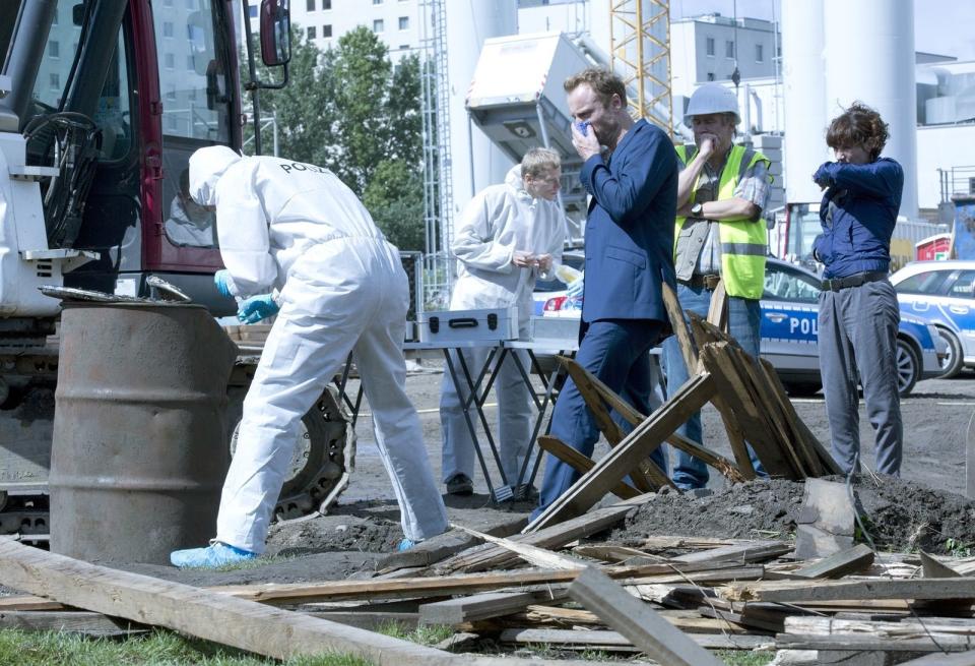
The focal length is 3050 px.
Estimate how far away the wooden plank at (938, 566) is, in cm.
877.3
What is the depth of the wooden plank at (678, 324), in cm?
1266.4
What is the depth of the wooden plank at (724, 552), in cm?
993.7
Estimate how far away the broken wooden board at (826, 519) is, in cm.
1068.0
